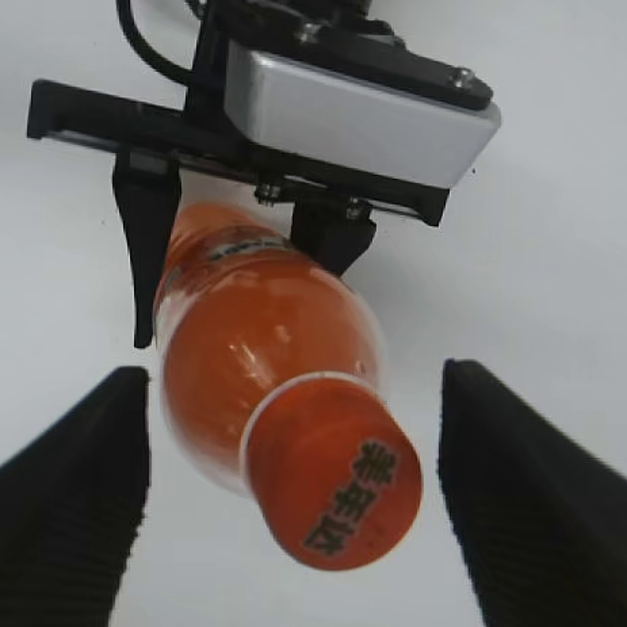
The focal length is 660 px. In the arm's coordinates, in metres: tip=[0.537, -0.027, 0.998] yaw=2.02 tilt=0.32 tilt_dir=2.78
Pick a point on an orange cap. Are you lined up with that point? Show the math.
Orange cap: at (339, 492)
Spot straight below the gripper: (300, 416)
Offset right in the image ≈ 0.004 m
Offset up in the image ≈ -0.010 m
Image right, in the arm's axes = (cos(yaw), sin(yaw)) = (cos(2.02), sin(2.02)) = (-0.434, 0.901)
Image up, in the arm's axes = (-sin(yaw), cos(yaw)) = (-0.901, -0.434)
Move = offset right · image right + offset up · image up = 0.004 · (-0.434, 0.901) + (-0.010) · (-0.901, -0.434) = (0.007, 0.008) m
Target = tip + move = (0.537, -0.027) + (0.007, 0.008) = (0.544, -0.019) m
Distance to move = √(0.007² + 0.008²) = 0.011 m
Lined up (within 0.02 m)? 0.011 < 0.02, so yes
